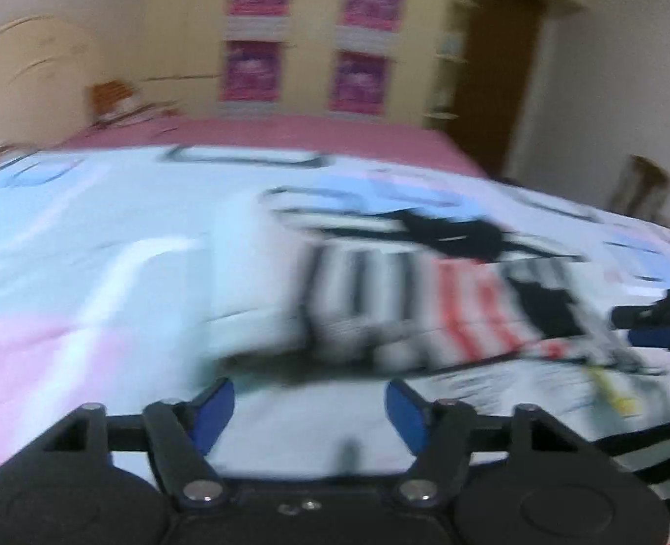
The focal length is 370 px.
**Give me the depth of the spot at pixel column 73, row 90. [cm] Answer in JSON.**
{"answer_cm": 116.5}

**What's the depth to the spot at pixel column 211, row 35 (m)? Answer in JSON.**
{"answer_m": 1.955}

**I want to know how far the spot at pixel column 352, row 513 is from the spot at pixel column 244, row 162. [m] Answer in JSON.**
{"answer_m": 0.496}

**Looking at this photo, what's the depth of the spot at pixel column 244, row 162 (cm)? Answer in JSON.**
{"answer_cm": 48.9}

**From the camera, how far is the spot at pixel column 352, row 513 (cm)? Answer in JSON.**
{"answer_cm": 5.1}

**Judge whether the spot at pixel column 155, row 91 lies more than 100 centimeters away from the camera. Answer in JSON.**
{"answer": true}

